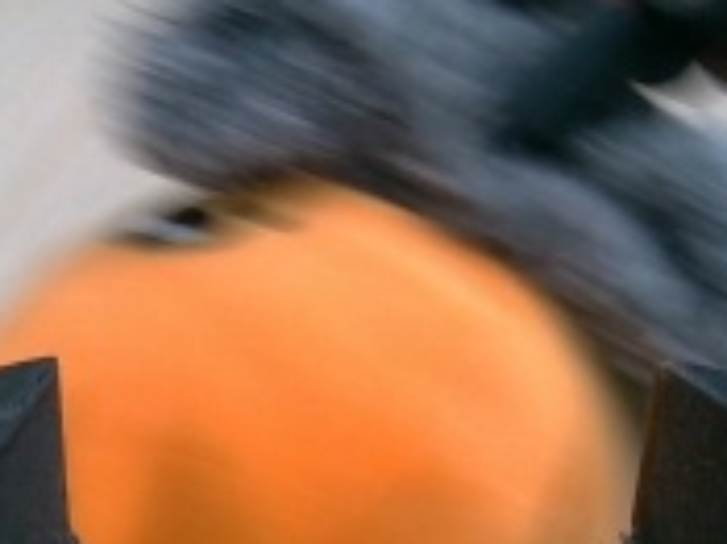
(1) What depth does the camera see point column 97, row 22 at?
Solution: ~409 mm
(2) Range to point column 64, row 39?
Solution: ~396 mm
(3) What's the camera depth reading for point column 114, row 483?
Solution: ~113 mm
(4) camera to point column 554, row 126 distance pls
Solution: ~144 mm
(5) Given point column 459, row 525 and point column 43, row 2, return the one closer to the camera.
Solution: Point column 459, row 525
